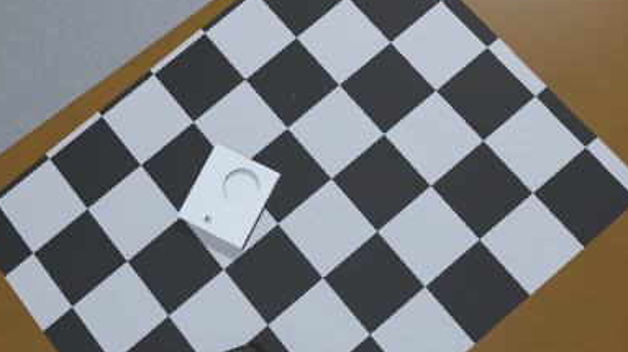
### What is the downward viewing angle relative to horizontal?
78 degrees

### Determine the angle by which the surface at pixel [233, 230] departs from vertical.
90 degrees

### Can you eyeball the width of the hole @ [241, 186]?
3 centimetres

